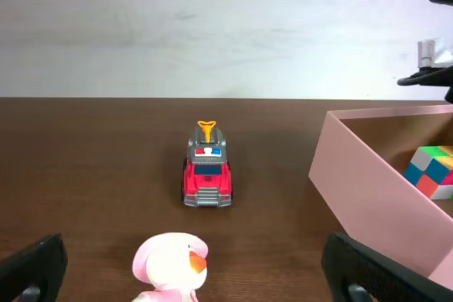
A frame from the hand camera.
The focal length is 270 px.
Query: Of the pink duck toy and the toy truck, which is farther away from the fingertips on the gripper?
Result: toy truck
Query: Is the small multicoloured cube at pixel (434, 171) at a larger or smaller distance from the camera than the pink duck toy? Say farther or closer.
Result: farther
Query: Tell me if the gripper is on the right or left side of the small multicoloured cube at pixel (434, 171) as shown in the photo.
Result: left
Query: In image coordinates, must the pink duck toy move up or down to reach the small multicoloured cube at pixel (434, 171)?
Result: up
